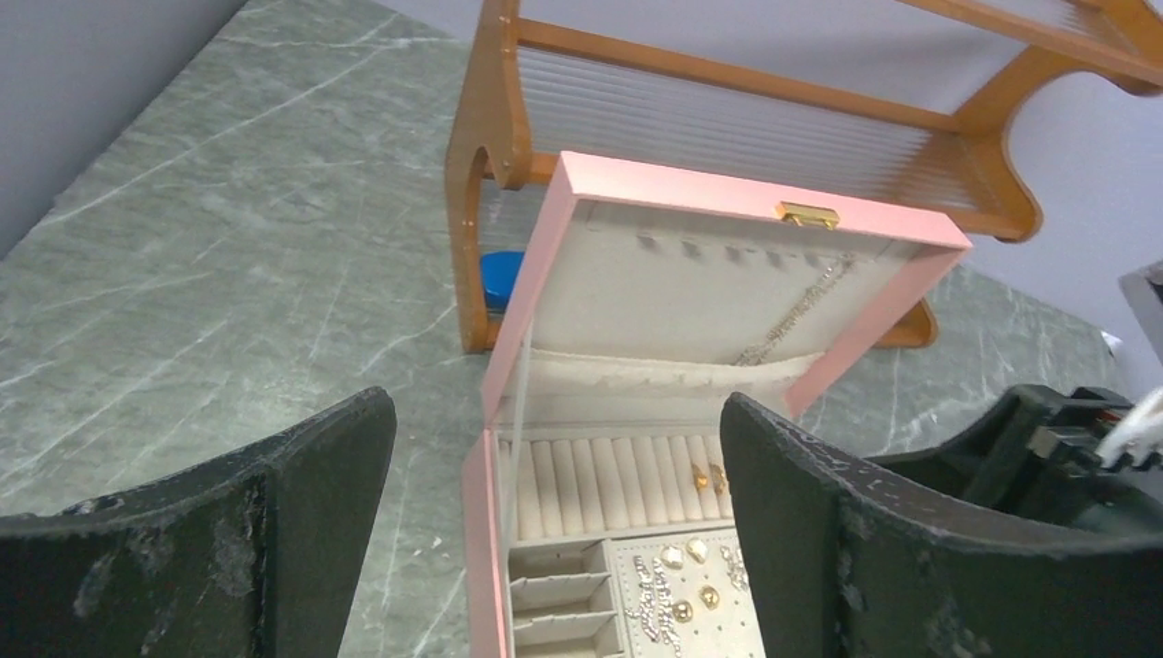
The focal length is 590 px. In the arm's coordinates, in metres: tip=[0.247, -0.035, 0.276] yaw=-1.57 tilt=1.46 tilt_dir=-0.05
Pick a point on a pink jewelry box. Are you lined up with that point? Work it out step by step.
Pink jewelry box: pixel (712, 284)
Spot straight below the gripper: (410, 577)
Offset right in the picture ≈ 0.115 m
Offset up in the picture ≈ 0.127 m
Picture right, in the arm's axes = (cos(yaw), sin(yaw)) = (cos(-1.57), sin(-1.57)) = (0.001, -1.000)
Picture up, in the arm's axes = (-sin(yaw), cos(yaw)) = (1.000, 0.001)
Move = offset right * picture right + offset up * picture up = 0.115 * (0.001, -1.000) + 0.127 * (1.000, 0.001) = (0.127, -0.115) m
Goal = tip + move = (0.247, -0.035) + (0.127, -0.115) = (0.374, -0.150) m
Length of the move = sqrt(0.127^2 + (-0.115)^2) = 0.171 m
Lined up (within 0.02 m)? 0.171 >= 0.02, so no
